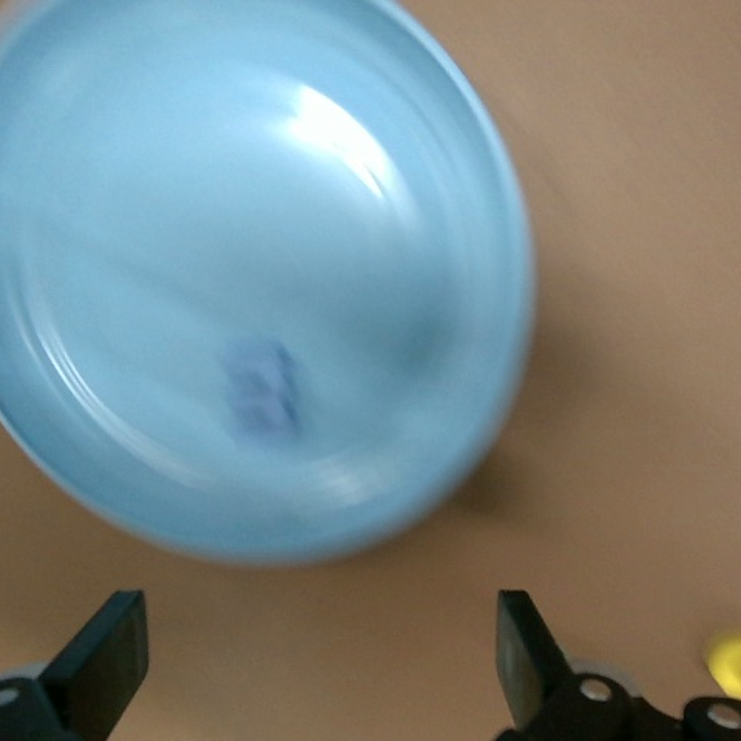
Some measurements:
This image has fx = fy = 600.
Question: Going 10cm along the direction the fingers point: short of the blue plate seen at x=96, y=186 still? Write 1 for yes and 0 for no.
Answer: 0

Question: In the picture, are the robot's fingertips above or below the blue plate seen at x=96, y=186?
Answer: below

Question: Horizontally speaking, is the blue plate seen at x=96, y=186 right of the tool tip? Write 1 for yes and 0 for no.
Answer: 0

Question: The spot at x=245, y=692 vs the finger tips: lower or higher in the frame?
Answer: lower

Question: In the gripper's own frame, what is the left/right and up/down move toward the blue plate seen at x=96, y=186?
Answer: 8.1cm left, 12.4cm up

